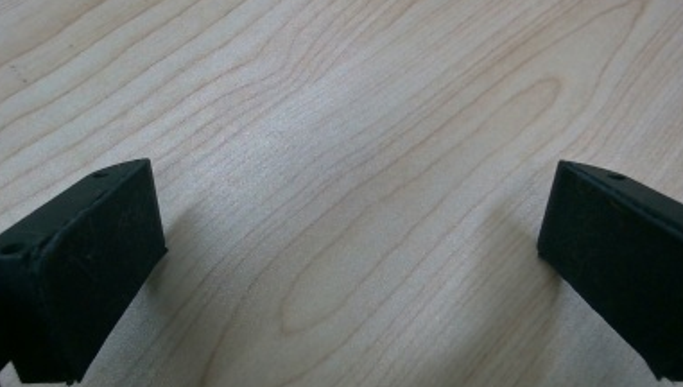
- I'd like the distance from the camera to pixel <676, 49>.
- ~123 millimetres.
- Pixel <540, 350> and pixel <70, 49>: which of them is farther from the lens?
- Pixel <70, 49>.
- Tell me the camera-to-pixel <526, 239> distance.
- ~99 millimetres.
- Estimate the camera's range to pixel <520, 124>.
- ~111 millimetres.
